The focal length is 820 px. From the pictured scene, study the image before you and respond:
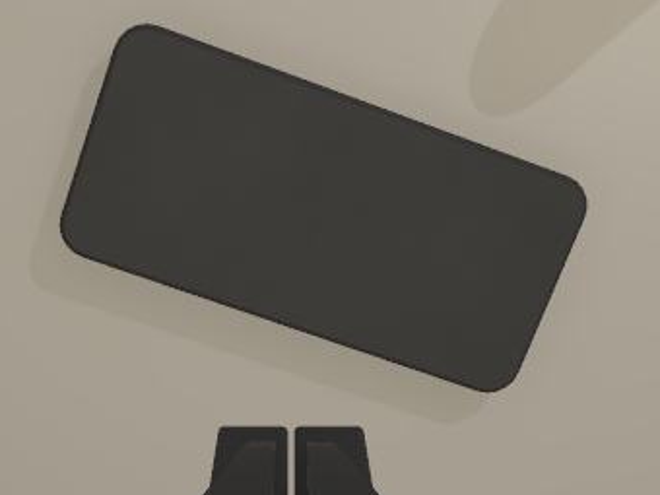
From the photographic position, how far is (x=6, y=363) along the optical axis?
0.27m

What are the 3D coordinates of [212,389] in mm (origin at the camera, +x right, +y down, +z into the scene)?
(-40, 49, 279)

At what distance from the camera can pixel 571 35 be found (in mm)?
268

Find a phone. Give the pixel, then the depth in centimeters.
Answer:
(319, 210), 26.2 centimeters

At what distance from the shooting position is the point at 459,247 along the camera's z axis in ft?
0.88

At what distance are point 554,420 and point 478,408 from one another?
27mm

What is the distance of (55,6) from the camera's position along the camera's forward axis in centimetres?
25.1

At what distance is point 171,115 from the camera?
252 mm

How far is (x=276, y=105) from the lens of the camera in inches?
10.04

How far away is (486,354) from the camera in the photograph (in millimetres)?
277

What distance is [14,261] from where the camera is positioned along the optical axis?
0.27 meters

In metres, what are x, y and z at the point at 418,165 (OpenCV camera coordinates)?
(0.028, -0.026, 0.263)
